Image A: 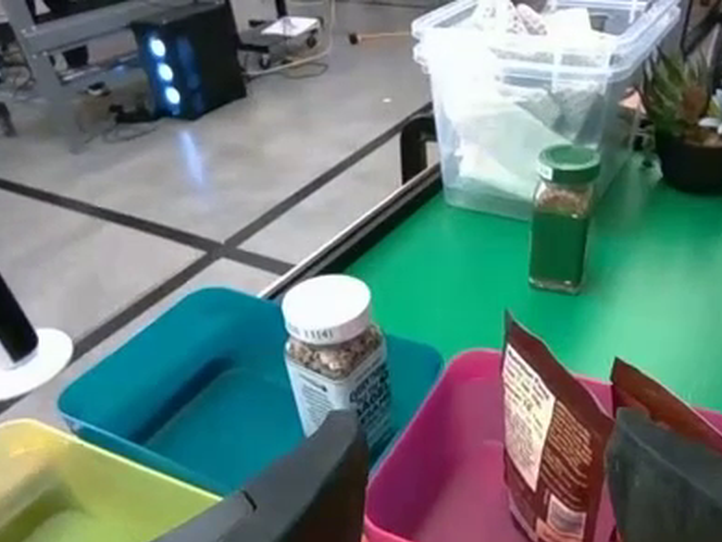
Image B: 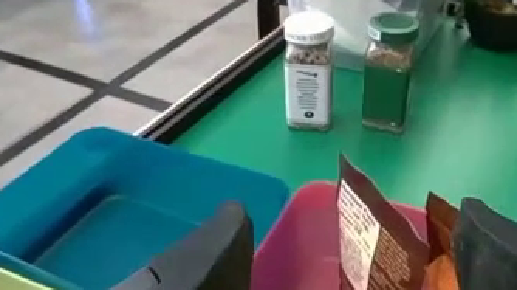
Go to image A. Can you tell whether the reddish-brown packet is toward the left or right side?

right

